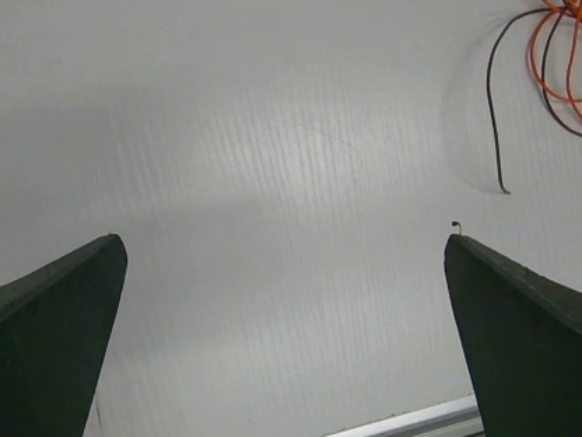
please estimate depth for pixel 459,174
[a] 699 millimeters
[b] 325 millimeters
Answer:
[b] 325 millimeters
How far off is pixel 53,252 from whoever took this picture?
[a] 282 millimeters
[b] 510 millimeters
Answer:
[a] 282 millimeters
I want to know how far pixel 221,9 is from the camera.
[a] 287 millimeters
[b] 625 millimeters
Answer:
[a] 287 millimeters
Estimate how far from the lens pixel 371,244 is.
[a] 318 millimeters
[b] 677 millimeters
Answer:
[a] 318 millimeters
